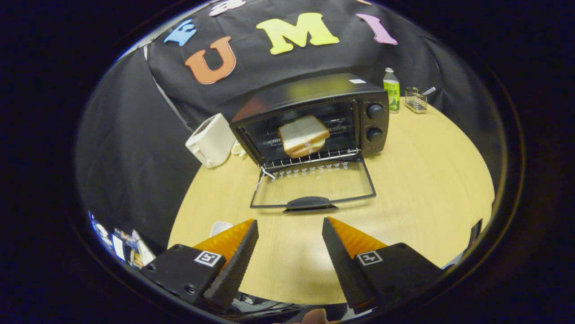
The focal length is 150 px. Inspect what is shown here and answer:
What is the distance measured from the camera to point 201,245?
0.077m

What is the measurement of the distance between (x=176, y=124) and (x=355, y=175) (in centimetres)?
100.8

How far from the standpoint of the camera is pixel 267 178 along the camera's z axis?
1.331 ft

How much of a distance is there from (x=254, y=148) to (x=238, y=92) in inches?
20.29

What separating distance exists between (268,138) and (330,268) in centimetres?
40.4

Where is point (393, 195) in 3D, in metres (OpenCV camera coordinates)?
(0.220, 0.079, 0.247)

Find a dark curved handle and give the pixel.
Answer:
(311, 203)

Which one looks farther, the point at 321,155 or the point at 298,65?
the point at 298,65

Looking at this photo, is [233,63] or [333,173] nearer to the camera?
[333,173]

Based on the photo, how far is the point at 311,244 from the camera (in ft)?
0.765

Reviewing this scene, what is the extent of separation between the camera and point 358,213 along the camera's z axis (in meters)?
0.253

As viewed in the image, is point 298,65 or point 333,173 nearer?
point 333,173

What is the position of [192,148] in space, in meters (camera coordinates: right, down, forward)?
(-0.378, -0.066, 0.452)

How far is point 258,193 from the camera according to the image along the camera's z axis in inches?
14.57

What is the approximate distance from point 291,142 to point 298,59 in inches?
22.00

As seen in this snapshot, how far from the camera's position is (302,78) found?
59.0 cm

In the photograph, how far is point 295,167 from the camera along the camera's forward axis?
14.55 inches

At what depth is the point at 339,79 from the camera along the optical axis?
0.956 ft
